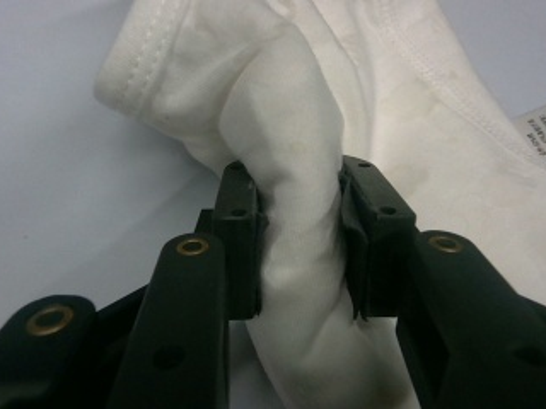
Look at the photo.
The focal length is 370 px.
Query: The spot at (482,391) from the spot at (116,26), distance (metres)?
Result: 0.146 m
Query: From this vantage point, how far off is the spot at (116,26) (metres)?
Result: 0.131 m
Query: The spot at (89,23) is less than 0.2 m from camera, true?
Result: yes
